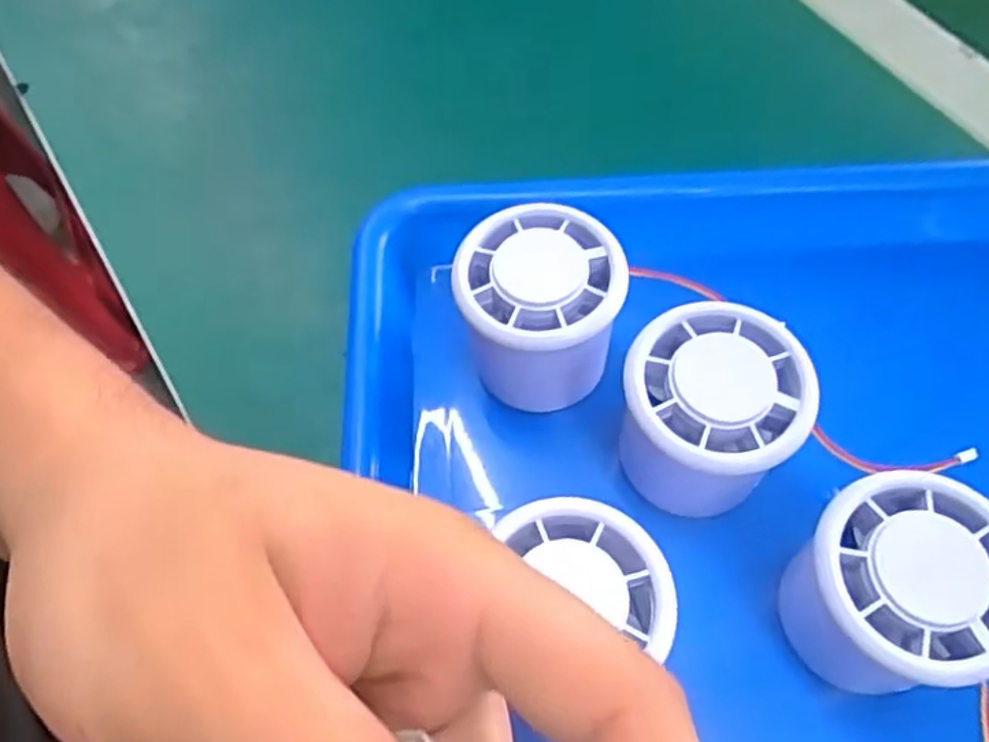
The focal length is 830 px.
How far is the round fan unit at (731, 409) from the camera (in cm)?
27.2
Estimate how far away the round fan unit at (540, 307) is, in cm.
29.1
